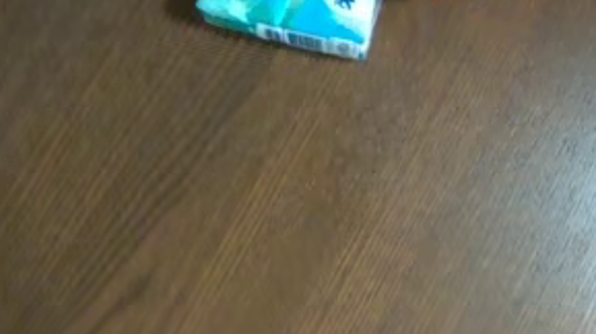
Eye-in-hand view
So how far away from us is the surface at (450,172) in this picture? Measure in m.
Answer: Around 0.31 m
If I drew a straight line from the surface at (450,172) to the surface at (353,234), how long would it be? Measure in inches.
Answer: Around 2 in
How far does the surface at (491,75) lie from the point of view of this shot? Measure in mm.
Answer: Around 312 mm
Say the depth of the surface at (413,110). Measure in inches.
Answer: Around 12 in
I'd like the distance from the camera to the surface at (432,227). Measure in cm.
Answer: Around 31 cm
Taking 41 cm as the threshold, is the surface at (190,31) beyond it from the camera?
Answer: No
